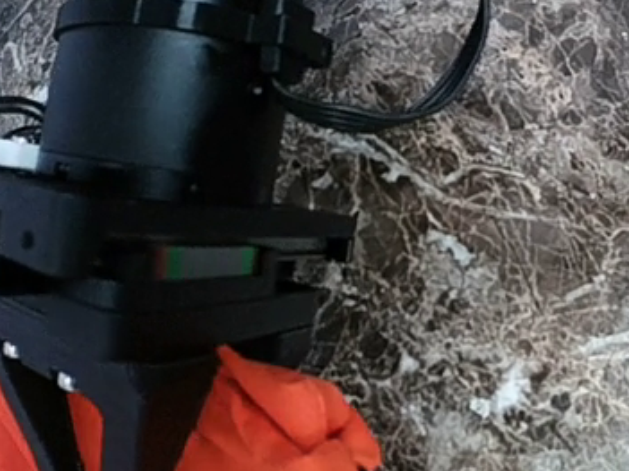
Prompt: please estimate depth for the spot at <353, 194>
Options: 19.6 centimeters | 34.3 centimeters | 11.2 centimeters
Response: 19.6 centimeters

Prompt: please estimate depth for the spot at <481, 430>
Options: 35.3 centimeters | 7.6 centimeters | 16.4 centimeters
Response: 16.4 centimeters

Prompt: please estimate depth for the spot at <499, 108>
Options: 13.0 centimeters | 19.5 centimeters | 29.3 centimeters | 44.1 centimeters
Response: 19.5 centimeters

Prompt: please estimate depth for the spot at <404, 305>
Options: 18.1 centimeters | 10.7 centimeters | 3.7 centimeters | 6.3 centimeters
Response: 18.1 centimeters

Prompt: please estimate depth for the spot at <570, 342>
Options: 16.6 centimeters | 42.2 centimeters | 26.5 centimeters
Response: 16.6 centimeters

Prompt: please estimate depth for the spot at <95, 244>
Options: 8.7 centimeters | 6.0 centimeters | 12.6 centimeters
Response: 8.7 centimeters

